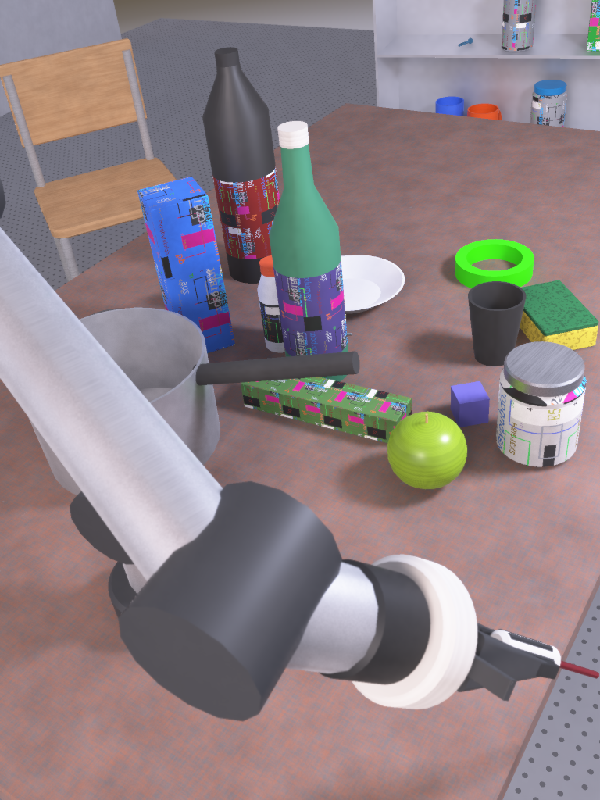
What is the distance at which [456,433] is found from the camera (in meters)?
0.780

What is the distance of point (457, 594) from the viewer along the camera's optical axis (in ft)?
1.430

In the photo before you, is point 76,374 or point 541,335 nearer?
point 76,374

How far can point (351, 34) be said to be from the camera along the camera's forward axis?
5541 millimetres

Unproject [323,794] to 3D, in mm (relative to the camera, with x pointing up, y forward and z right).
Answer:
(-284, 582, 17)

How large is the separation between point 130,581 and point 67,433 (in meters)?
0.326

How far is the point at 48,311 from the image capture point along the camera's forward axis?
1.487 ft

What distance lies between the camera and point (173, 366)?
96.1cm

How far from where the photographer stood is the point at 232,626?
1.068 ft

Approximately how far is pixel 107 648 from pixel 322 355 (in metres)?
0.328

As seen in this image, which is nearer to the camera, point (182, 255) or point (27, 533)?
point (27, 533)

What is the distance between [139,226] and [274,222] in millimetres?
2738

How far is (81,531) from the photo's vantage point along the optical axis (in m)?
0.652

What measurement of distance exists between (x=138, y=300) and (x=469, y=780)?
806 mm

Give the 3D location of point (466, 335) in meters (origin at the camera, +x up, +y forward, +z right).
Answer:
(0.081, 1.016, 0.209)

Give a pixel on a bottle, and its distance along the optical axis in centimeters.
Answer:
(241, 166), 106.4 centimeters

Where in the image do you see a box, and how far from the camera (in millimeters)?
[330,405], 878 millimeters

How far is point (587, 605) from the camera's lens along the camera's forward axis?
27.60 inches

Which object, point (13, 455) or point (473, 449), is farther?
point (13, 455)
